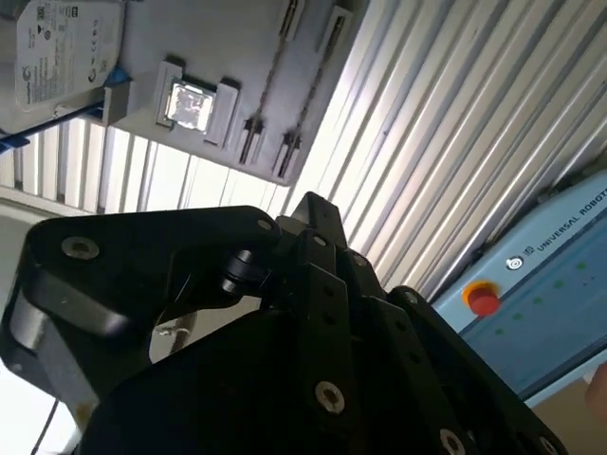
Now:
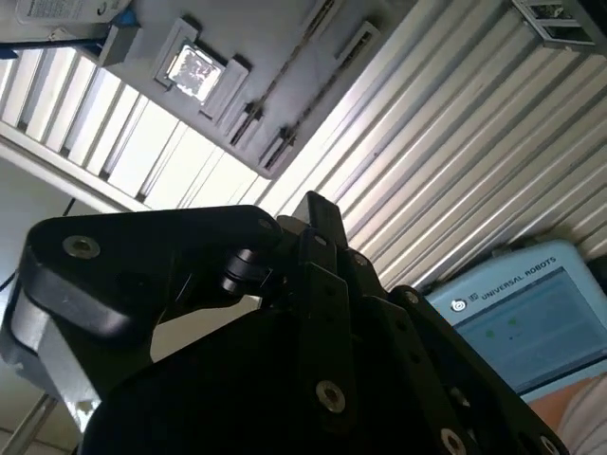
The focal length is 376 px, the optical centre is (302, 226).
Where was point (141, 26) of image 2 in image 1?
[133, 79]
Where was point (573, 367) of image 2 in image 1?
out of view
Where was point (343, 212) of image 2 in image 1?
[369, 198]
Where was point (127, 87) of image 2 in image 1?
[136, 138]
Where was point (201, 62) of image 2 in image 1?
[192, 94]
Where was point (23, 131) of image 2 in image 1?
[62, 202]
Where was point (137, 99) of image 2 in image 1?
[147, 146]
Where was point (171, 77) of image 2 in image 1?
[170, 117]
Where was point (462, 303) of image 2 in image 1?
[518, 260]
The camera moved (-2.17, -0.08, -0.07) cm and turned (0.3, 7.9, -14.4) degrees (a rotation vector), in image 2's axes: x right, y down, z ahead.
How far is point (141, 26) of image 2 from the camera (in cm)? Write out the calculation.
In image 1: (133, 79)
Lens distortion: small
Without the rotation = (133, 79) rotated by (-0.3, -7.9, 14.4) degrees = (113, 25)
Disparity in x = 113 − 141 = -28 px
Pixels from centre = 113 − 302 = -189 px
Depth = (focal length × move right − pixels from centre × move ahead) / disparity = (376 × (-2.17) − (-189) × (-0.07)) / (-28) = (-815.92 − 13.23) / (-28) = -829.15 / (-28) = 29.6 cm
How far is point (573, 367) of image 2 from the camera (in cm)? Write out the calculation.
In image 1: out of view, so can't triangulate
Depth by eye ≈ 44.4 cm
